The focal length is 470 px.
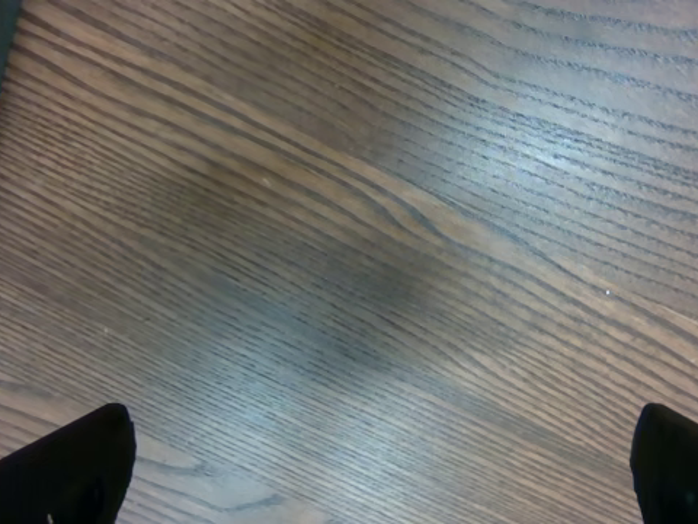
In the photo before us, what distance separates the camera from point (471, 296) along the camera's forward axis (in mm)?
197

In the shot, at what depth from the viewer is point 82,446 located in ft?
0.266

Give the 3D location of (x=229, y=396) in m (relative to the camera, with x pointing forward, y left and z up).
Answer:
(0.219, 0.055, -0.062)

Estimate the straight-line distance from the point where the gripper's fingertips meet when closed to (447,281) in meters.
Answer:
0.111

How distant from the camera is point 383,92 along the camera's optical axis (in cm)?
18.1

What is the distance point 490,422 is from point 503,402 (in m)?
0.012

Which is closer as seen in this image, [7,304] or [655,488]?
[655,488]

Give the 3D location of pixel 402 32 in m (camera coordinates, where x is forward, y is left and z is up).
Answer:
(0.175, -0.020, 0.085)

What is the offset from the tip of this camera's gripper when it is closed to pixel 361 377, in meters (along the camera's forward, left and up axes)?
(0.116, -0.001, -0.018)

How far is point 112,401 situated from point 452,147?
0.627 feet

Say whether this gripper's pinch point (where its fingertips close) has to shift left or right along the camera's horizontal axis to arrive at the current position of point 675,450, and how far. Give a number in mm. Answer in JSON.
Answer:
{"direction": "right", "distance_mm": 49}

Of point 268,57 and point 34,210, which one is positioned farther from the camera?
point 34,210

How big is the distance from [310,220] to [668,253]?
0.148 meters

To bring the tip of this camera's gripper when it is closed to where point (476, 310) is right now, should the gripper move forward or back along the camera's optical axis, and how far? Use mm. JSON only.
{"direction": "forward", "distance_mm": 104}

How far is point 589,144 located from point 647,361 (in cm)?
9.8

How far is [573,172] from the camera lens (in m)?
0.181

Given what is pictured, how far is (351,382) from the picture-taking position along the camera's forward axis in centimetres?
21.2

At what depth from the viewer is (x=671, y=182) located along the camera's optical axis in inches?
7.03

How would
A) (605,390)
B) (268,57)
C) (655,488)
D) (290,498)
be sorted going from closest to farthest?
(655,488) → (268,57) → (605,390) → (290,498)

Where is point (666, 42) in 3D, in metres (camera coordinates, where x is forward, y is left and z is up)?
(0.167, -0.118, 0.081)

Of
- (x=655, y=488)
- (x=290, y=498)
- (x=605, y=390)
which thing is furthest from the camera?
(x=290, y=498)

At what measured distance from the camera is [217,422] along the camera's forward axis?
0.732 feet

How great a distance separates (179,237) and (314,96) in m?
0.081

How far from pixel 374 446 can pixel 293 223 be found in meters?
0.110

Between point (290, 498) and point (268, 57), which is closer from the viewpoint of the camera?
point (268, 57)

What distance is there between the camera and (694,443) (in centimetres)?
7.1

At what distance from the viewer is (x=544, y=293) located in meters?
0.194
